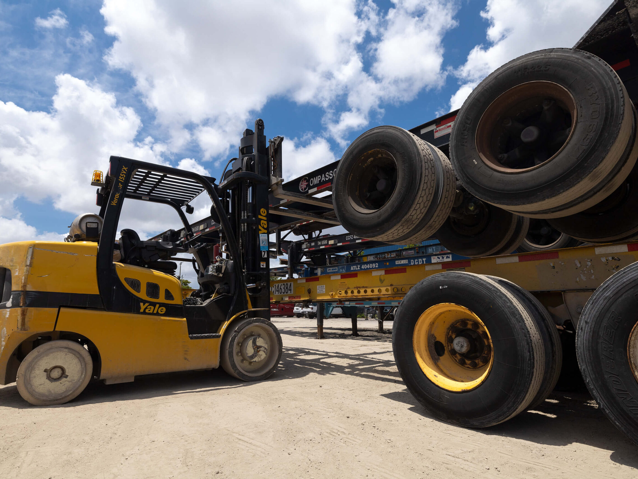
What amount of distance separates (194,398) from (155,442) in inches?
57.2

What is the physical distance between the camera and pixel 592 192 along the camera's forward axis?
2.96m

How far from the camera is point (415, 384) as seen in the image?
148 inches

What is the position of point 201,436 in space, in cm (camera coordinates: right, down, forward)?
(-92, 154, 309)

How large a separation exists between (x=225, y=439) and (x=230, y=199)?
457cm

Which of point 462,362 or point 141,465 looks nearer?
point 141,465

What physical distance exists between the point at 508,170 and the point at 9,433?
4495 mm

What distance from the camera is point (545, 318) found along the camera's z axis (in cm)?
332

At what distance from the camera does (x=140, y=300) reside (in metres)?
4.75

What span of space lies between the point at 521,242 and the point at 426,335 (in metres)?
2.00

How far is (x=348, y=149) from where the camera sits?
15.4 ft

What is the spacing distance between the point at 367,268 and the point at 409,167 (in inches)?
84.9

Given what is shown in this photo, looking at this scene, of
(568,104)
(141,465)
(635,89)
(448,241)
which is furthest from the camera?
(448,241)

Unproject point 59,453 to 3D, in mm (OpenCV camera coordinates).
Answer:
(-1806, 1486, 2719)

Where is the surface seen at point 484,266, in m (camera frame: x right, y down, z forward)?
(1.68, 0.27, 4.13)

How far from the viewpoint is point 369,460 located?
268cm

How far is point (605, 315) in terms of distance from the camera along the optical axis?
2.74 metres

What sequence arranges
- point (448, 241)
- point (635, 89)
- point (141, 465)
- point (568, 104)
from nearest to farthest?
point (141, 465) < point (568, 104) < point (635, 89) < point (448, 241)

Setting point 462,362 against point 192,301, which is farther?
point 192,301

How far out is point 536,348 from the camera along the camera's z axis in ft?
10.2

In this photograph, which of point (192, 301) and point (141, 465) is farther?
point (192, 301)

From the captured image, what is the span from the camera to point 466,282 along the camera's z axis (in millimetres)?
3538

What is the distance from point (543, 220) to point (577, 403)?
10.0 feet
